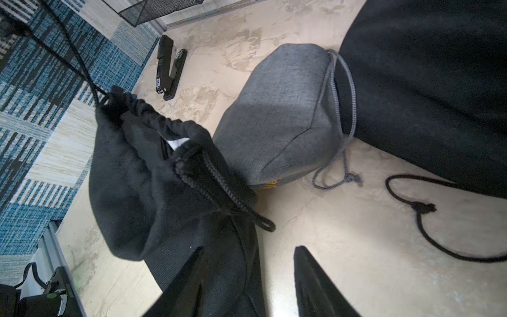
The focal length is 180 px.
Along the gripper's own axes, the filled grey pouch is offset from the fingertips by 0.04 metres right, 0.04 metres up and 0.15 metres forward.
